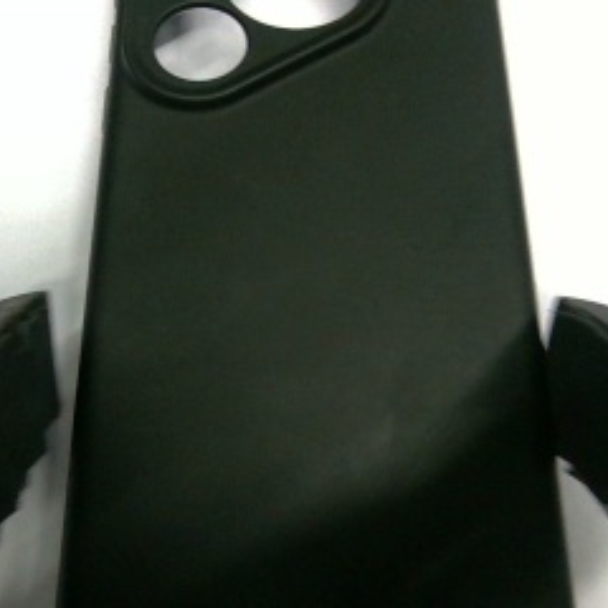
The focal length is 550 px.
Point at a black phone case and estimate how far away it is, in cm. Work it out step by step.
Position in the image: (315, 469)
Edges: (89, 303), (533, 303)
Apparent size = 533 - 89 = 444 px
Real size ≈ 7.2 cm
Distance from the camera = focal length * real size / apparent size = 550 * 7.2 / 444 = 8.9 cm
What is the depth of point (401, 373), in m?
0.087
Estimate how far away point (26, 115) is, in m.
0.111
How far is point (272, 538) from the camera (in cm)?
8.1
